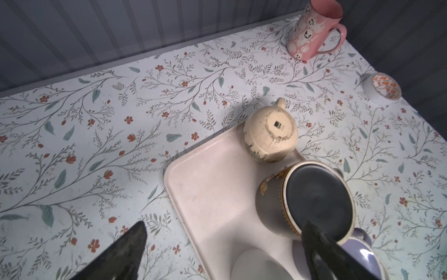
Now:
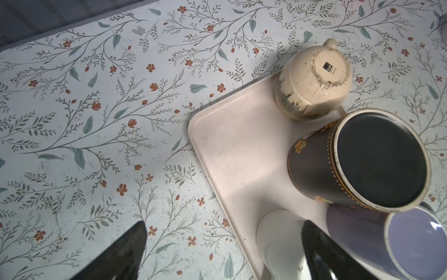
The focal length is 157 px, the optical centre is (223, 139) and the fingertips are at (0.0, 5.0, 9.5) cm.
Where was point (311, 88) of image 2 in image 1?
[266, 141]
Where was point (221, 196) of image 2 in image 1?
[196, 241]
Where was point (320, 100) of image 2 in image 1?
[275, 150]
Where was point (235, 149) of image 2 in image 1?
[208, 193]
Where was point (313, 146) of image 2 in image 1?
[272, 191]
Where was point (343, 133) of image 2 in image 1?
[290, 183]
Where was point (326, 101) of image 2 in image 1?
[279, 151]
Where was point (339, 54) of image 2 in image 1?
[286, 113]
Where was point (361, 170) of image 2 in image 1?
[306, 212]
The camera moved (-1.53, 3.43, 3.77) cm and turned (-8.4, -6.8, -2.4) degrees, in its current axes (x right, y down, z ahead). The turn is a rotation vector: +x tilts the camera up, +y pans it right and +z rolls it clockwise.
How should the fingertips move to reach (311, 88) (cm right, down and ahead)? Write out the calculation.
Same point in image 1: (266, 141)
Lens distortion: small, but non-square pixels can throw off triangulation
Depth ≈ 21.1 cm
Right of the camera ≈ 11.9 cm
Down from the camera ≈ -6.5 cm
Offset = (right, down, depth) − fingertips = (11.9, -6.5, 21.1) − (0.0, 5.0, 9.5) = (11.9, -11.5, 11.6) cm
Between the fingers? no
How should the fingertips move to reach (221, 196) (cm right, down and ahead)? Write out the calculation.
Same point in image 1: (196, 241)
Lens distortion: small, but non-square pixels can throw off triangulation
Depth ≈ 25.5 cm
Right of the camera ≈ -0.3 cm
Down from the camera ≈ 8.6 cm
Offset = (right, down, depth) − fingertips = (-0.3, 8.6, 25.5) − (0.0, 5.0, 9.5) = (-0.3, 3.6, 16.0) cm
Between the fingers? no
